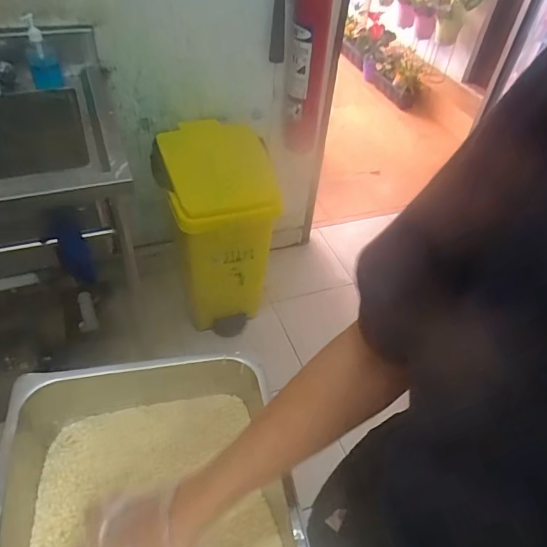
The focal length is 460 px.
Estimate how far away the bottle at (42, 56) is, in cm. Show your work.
Opposite edges: (28, 13), (52, 90)
Real size ≈ 21.1 cm
Size in pixels = √((52 - 28)² + (90 - 13)²) = 81 px
Distance from the camera = focal length × real size / size in pixels = 460 × 21.1 / 81 = 119.8 cm
